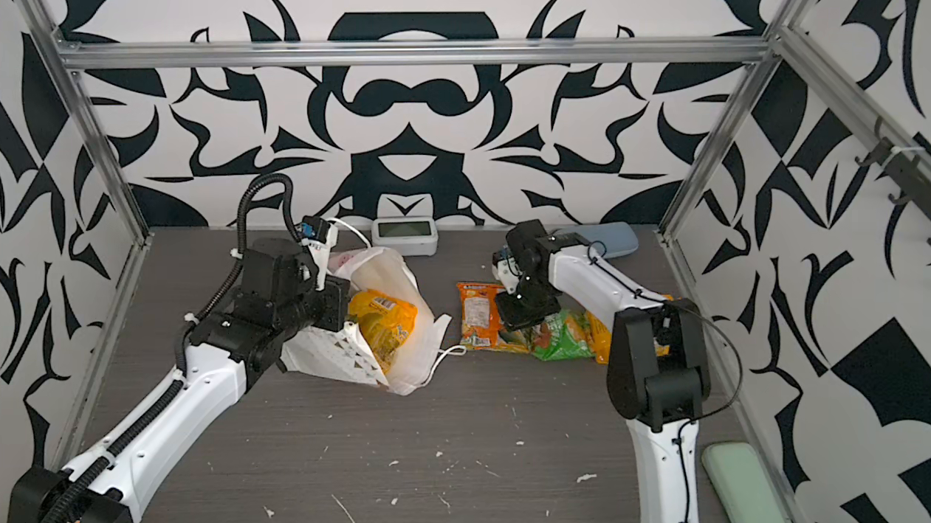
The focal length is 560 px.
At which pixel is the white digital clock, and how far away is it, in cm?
(410, 233), 129.4 cm
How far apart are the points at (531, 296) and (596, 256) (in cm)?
15.9
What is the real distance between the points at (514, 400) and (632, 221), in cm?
52.6
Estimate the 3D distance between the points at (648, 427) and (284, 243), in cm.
46.2
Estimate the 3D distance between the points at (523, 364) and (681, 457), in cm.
40.0
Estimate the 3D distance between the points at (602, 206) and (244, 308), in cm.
91.1
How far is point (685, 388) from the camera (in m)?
0.626
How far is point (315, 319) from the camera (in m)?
0.728
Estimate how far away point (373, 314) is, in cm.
96.0
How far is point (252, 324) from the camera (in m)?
0.625
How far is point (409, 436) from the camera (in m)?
0.929
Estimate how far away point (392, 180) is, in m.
1.184
